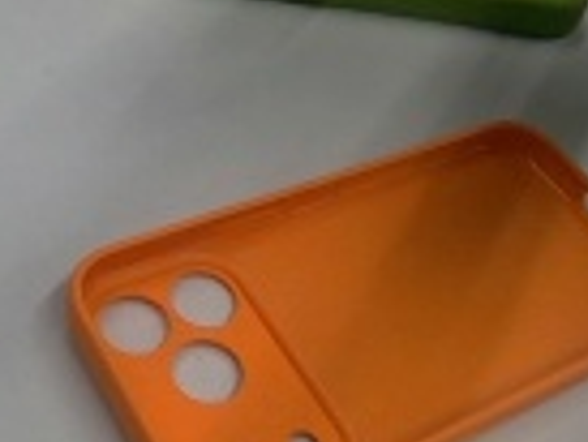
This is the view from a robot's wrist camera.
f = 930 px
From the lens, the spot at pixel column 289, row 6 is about 31.6cm away.
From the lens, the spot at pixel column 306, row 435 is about 21.4cm away.
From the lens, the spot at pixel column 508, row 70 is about 32.1cm away.
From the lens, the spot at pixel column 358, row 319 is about 23.7cm away.
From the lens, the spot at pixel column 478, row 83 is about 31.3cm away.
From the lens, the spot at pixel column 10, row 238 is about 22.8cm away.
